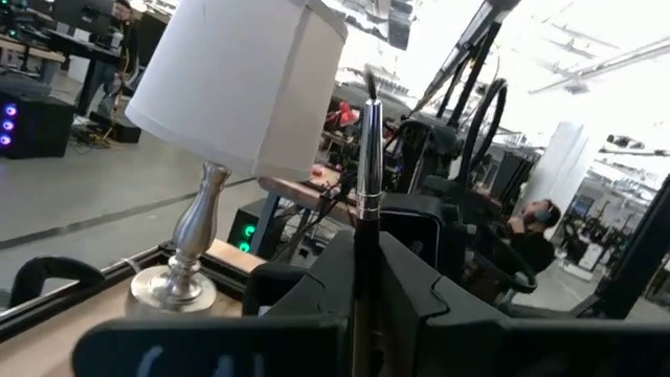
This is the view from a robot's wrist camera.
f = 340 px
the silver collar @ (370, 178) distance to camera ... 91 millimeters
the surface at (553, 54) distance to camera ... 4137 millimeters
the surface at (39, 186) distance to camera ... 2382 millimeters
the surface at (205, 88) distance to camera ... 362 millimeters
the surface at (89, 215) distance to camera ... 2277 millimeters
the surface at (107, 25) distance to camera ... 3384 millimeters
